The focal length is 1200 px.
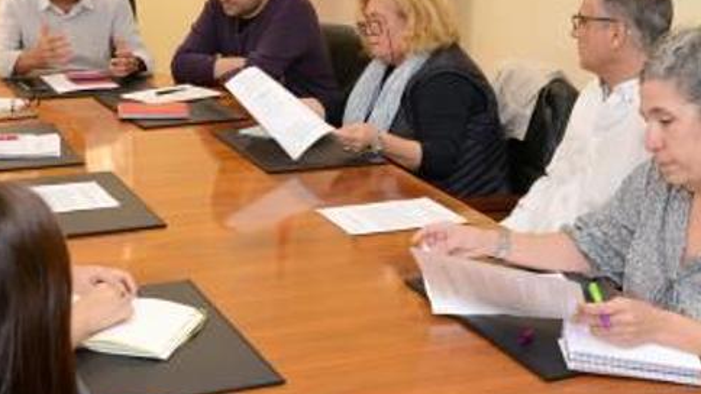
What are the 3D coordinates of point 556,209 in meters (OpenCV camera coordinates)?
(0.49, 0.03, 2.93)

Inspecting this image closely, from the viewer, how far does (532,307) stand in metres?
2.02

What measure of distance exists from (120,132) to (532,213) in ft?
3.88

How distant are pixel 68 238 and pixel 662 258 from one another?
3.76 ft

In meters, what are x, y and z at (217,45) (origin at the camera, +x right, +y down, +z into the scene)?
(-0.48, -0.54, 4.27)

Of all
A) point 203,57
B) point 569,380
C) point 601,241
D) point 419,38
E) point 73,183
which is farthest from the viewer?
point 203,57

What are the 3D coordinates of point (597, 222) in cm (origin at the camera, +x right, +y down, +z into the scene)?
(47, 5, 233)

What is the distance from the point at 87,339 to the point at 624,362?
83 centimetres

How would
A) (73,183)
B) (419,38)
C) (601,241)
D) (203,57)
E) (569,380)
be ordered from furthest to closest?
(203,57) → (419,38) → (73,183) → (601,241) → (569,380)

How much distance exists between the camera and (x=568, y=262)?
2.34m

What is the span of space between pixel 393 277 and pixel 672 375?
598mm

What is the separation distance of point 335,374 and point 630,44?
131 cm

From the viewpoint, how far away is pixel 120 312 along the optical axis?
195cm

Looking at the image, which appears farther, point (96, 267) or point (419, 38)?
point (419, 38)

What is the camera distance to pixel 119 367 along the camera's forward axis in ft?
5.96

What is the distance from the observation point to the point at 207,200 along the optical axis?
2749 millimetres

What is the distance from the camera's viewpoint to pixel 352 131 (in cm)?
313

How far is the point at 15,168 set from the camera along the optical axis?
2.95 meters

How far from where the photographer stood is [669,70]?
2.00 m

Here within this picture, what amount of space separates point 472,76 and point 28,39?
187 centimetres

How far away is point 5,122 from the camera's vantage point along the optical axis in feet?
11.3

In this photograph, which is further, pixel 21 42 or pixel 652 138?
pixel 21 42

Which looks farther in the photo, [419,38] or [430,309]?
[419,38]
